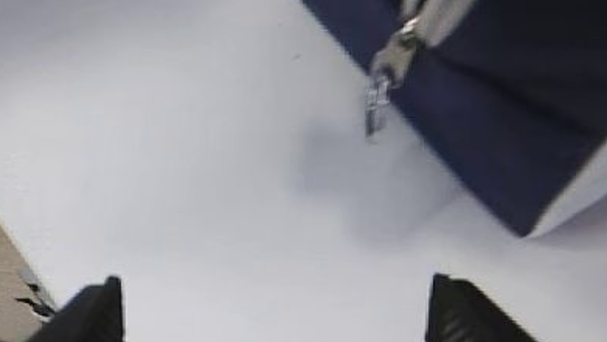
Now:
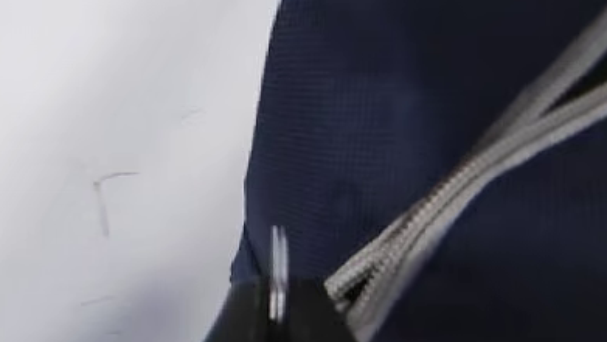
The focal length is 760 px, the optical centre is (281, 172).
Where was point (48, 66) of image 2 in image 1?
out of view
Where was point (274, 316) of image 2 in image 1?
on the gripper
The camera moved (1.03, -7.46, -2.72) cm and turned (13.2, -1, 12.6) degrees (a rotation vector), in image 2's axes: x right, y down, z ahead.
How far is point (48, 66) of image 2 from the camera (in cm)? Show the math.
Match in image 1: out of view, so can't triangulate
Estimated depth ≈ 41.0 cm
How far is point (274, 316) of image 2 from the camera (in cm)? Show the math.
Match in image 1: it moves with the camera, so can't triangulate
Estimated depth ≈ 10.4 cm
